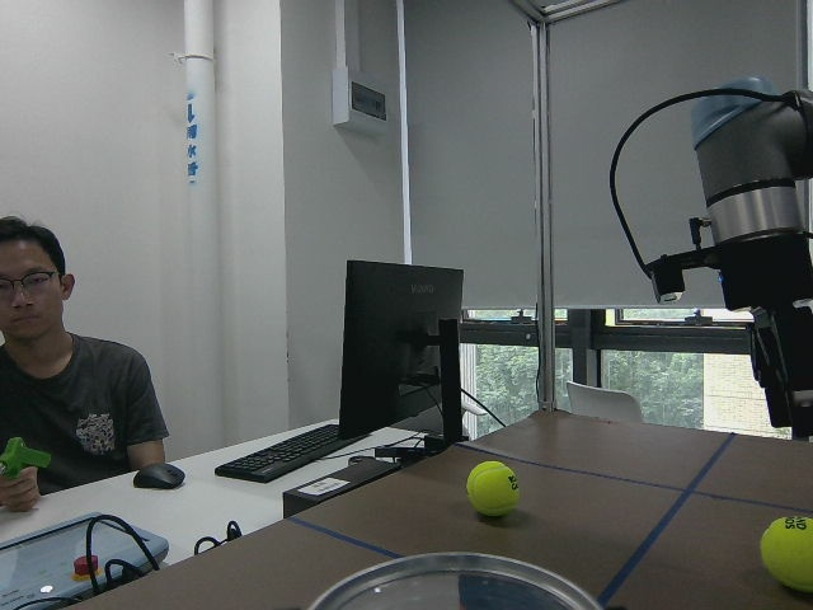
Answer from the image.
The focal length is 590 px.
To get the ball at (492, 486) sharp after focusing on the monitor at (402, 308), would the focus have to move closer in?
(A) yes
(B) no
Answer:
A
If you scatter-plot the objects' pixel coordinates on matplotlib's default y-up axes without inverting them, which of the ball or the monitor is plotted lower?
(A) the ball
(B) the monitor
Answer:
B
